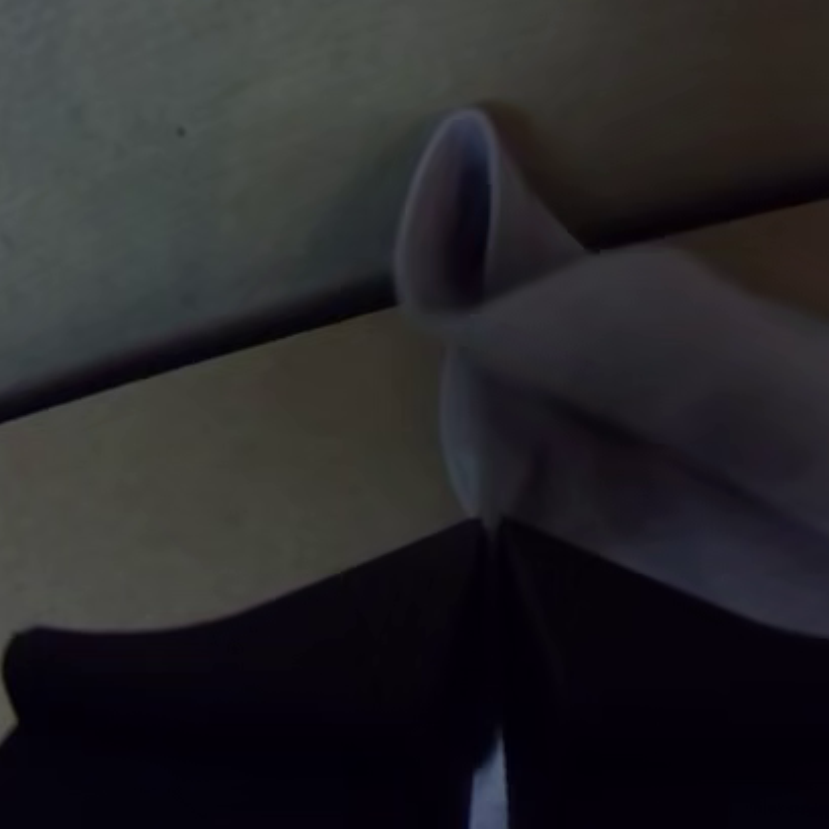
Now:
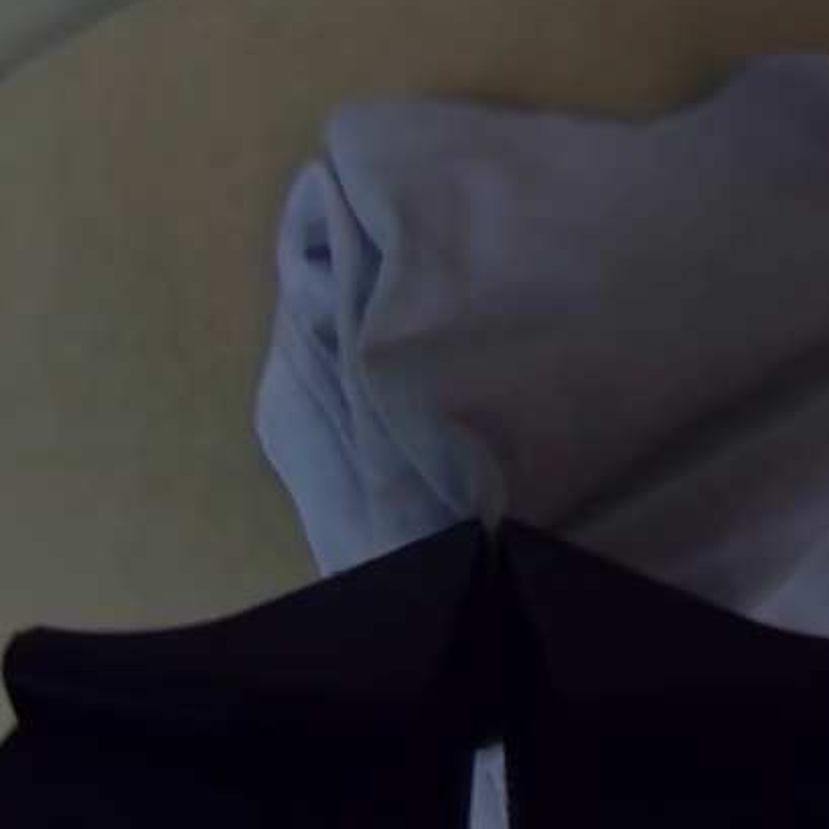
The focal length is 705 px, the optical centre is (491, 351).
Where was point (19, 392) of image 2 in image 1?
out of view
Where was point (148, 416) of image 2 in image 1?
out of view
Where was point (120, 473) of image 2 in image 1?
out of view
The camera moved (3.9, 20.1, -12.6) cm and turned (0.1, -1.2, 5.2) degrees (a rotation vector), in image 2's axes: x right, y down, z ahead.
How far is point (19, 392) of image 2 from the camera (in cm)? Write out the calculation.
Match in image 1: out of view, so can't triangulate
Depth ≈ 19.4 cm
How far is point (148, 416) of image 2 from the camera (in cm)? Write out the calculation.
Match in image 1: out of view, so can't triangulate
Depth ≈ 18.4 cm
